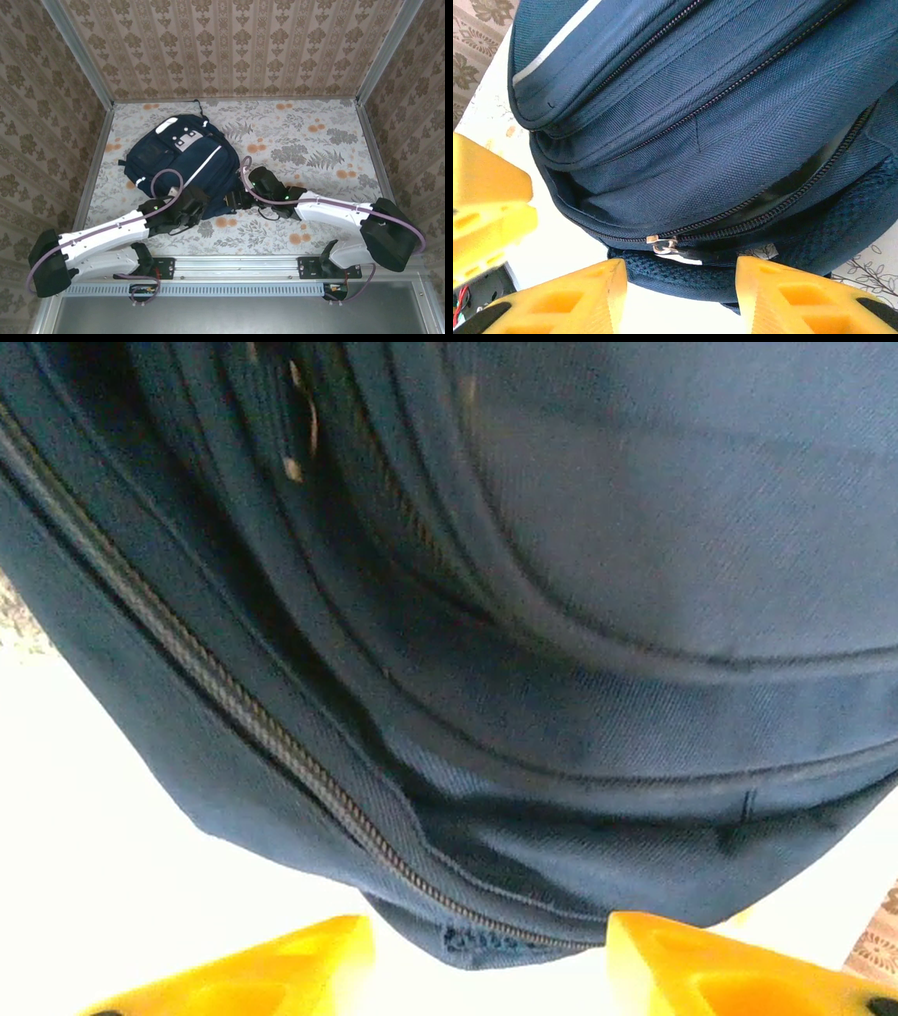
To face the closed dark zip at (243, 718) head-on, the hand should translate 3.7 cm to the left and 3.2 cm up.
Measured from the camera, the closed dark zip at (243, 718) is 9.1 cm away.
